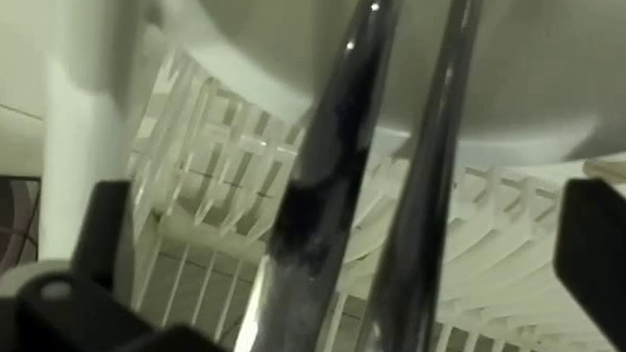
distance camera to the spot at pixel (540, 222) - 350 millimeters
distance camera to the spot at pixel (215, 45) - 155 millimeters
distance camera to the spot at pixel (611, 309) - 151 millimeters
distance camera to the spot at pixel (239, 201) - 409 millimeters
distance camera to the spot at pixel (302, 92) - 165 millimeters
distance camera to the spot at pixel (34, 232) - 438 millimeters
